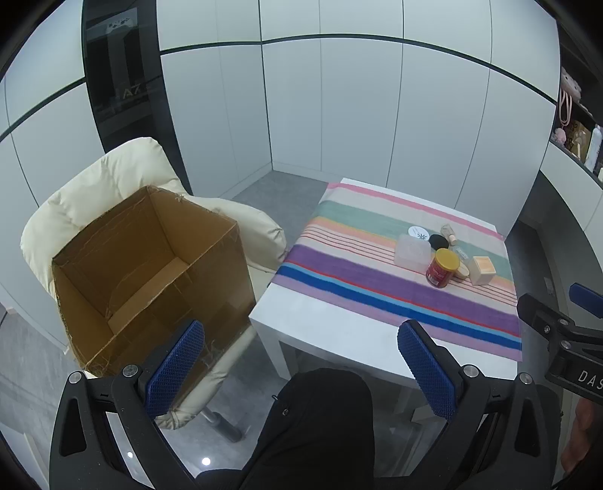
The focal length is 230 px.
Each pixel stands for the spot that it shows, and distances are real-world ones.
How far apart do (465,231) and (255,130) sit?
1.42 meters

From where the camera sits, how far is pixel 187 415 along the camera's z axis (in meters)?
0.30

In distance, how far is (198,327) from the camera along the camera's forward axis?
0.323 feet

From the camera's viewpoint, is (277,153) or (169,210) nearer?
(169,210)

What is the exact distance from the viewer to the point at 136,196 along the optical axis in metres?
0.39

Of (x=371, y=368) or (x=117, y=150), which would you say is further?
(x=117, y=150)

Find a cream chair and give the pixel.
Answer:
(94, 188)

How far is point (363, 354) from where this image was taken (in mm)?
336

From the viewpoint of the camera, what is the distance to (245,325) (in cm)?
42.4

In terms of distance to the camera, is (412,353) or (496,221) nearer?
(412,353)

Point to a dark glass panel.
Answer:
[120,75]

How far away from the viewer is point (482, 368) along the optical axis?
0.28 meters

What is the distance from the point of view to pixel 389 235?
1.718 feet

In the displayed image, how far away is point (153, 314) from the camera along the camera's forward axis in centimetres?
21.1

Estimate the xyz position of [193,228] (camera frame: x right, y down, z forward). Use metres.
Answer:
(-0.191, -0.047, 0.382)

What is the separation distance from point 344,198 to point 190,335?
60.1 cm

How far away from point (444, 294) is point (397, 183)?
1.10 metres

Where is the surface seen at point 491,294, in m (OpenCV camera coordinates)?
(0.433, 0.090, 0.385)

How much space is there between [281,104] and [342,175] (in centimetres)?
65.4
